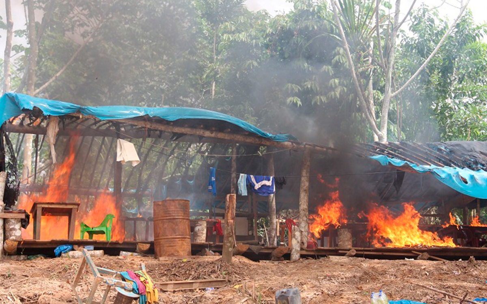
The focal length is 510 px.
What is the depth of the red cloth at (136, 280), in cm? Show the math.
Opposite edges: (131, 270), (144, 294)
Real size ≈ 36.5 cm
Size in pixels = √((144 - 131)² + (294 - 270)²) = 27 px
Distance = focal length · real size / size in pixels = 510 · 36.5 / 27 = 689.4 cm
